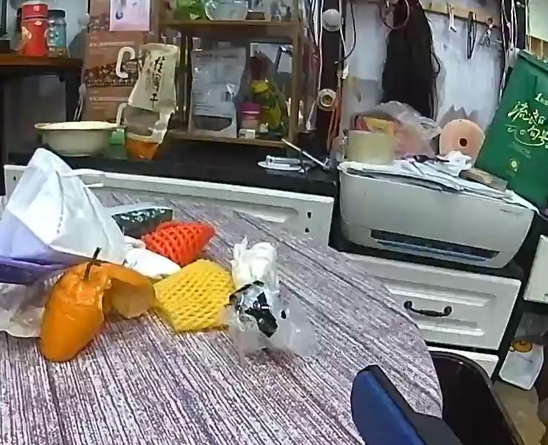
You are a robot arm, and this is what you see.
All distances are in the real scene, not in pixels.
> need distance pixel <217, 116> to pixel <511, 274>
~0.791 metres
> So which is further, pixel <281, 326> or pixel <28, 11>?
pixel <28, 11>
> Pixel <217, 116> farther than pixel <511, 274> by?
~0.200 metres
> Estimate the camera's range to pixel <8, 284>.
~0.277 metres
> Is pixel <174, 138> at a shallower depth than pixel <78, 218>?
no
